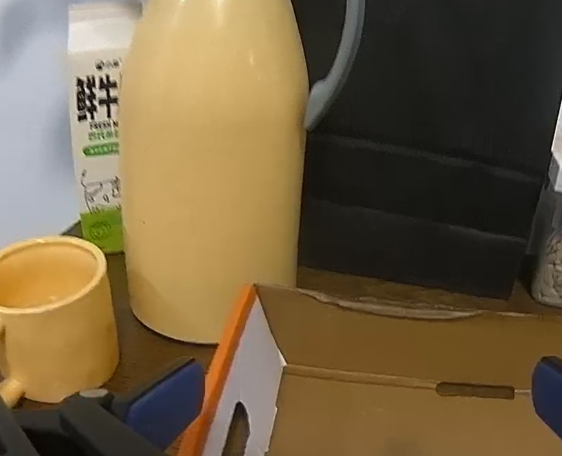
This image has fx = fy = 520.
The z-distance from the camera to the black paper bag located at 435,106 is 41 cm.
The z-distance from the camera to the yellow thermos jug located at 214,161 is 32 cm.
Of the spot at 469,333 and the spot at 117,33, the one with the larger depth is the spot at 117,33.
